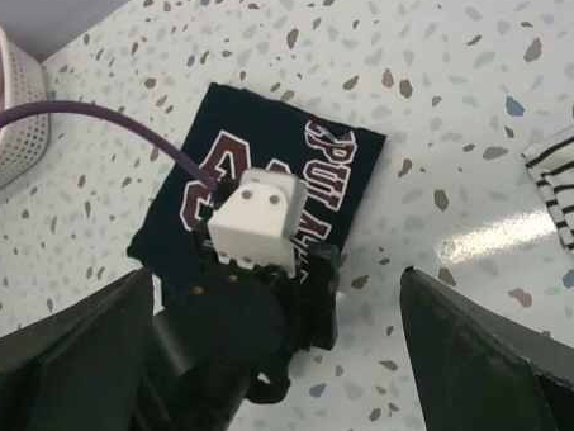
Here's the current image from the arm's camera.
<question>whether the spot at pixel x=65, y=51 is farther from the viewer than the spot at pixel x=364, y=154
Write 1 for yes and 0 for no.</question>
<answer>1</answer>
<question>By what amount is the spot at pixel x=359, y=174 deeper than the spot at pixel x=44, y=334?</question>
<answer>39.0 cm</answer>
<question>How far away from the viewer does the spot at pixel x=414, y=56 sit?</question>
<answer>49.9 cm</answer>
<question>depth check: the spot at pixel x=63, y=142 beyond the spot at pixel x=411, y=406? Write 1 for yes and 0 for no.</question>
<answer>1</answer>
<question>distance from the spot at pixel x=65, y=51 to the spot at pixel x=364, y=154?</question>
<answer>55.8 cm</answer>
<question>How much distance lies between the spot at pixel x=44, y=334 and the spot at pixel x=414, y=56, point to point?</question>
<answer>47.8 cm</answer>
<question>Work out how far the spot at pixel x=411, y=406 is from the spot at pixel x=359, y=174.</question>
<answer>21.8 cm</answer>
